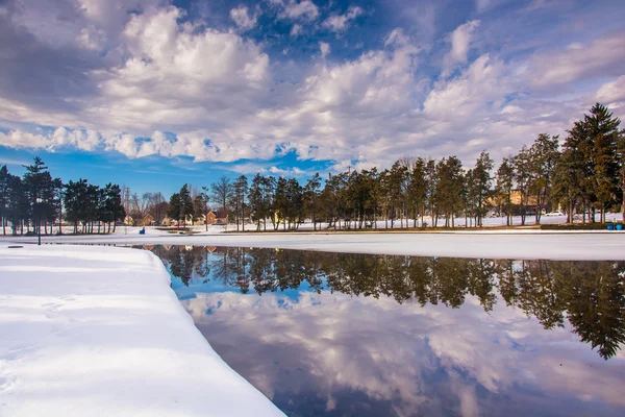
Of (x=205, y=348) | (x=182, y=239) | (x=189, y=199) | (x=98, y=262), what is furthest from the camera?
(x=189, y=199)

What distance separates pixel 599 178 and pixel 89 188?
8585 cm

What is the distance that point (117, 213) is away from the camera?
225 feet

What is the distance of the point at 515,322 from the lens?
272 inches

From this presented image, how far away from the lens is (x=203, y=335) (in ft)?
20.8

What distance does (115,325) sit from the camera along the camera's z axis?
19.8 ft

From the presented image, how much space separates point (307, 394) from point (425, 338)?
2894mm

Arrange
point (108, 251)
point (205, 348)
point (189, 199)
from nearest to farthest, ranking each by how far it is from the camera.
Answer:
point (205, 348) → point (108, 251) → point (189, 199)

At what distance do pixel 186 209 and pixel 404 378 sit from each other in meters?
79.3

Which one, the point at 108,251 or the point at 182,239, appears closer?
the point at 108,251

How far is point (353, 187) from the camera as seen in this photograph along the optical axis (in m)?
58.9

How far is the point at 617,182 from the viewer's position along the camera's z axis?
39750 millimetres

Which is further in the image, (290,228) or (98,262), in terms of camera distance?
(290,228)

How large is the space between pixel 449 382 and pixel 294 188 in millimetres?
60447

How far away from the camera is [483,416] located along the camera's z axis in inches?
145

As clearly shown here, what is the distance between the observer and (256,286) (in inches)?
444

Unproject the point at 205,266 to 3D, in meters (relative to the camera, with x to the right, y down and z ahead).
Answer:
(-5.60, 3.03, 16.75)

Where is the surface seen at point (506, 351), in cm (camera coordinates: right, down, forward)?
(333, 245, 546)

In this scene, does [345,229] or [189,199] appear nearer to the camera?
[345,229]

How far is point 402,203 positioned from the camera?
188ft

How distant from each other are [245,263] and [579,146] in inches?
1890

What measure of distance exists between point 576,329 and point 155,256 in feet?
64.7

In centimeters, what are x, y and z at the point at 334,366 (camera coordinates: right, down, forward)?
(35, 248, 502)
